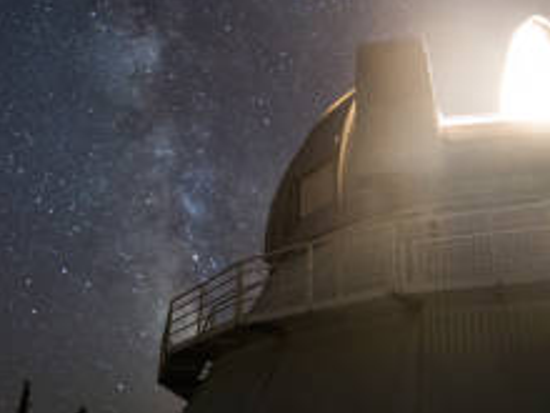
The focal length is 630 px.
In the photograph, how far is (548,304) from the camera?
12.2 metres

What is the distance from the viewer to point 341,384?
1298cm

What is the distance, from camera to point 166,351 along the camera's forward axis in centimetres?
1727

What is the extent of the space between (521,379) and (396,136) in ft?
18.4

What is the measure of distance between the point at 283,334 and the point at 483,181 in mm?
5908

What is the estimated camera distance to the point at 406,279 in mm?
12937

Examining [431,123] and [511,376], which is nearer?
[511,376]

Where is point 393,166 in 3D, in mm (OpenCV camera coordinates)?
(2650, -914, 13864)

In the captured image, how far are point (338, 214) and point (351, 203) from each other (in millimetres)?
482

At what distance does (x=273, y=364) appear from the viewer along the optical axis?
14.9 metres

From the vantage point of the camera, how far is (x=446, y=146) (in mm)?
15636

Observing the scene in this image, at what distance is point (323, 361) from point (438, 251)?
339cm

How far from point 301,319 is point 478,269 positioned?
394 centimetres

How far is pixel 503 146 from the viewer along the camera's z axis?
596 inches

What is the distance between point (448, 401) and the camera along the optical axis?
11.5m

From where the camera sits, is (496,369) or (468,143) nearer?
(496,369)

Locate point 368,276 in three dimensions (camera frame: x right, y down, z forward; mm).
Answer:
(2079, 1493, 13991)

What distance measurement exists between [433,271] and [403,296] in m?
1.38

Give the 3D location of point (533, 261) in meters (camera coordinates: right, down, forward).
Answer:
(5.19, 1.06, 12.70)

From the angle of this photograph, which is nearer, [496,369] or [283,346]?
[496,369]

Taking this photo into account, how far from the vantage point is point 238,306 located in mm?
14626
